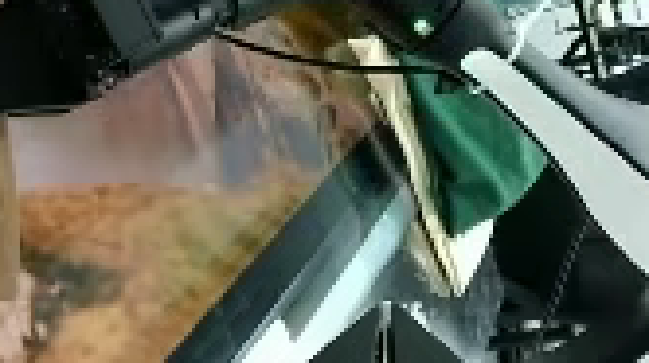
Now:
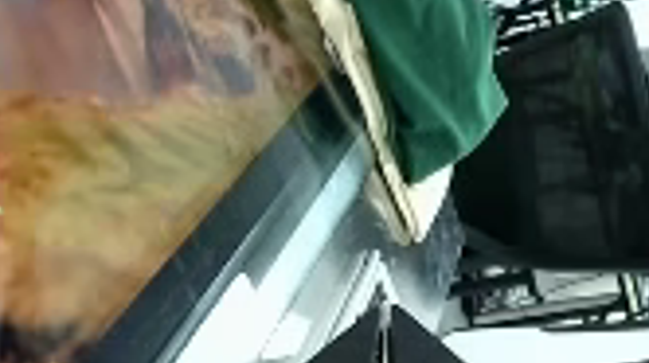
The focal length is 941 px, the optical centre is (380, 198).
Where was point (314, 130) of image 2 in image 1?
[358, 182]
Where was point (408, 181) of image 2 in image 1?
[450, 234]
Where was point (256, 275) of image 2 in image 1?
[295, 325]
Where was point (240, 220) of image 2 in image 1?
[283, 270]
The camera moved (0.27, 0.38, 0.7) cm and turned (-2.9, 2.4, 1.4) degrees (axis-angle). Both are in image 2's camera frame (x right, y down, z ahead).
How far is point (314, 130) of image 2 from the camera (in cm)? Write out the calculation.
Same point in image 1: (358, 182)
Lens distortion: small
Without the rotation = (358, 182) rotated by (2.9, -2.4, -1.4) degrees = (317, 135)
Shift in y = 135 - 130 = 5 px, too small to triangulate
Depth: about 90.7 cm
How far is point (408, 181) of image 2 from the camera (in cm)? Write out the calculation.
Same point in image 1: (450, 234)
Lens distortion: small
Without the rotation = (450, 234) rotated by (2.9, -2.4, -1.4) degrees = (411, 185)
Shift in y = 185 - 181 = 4 px, too small to triangulate
Depth: about 107.1 cm
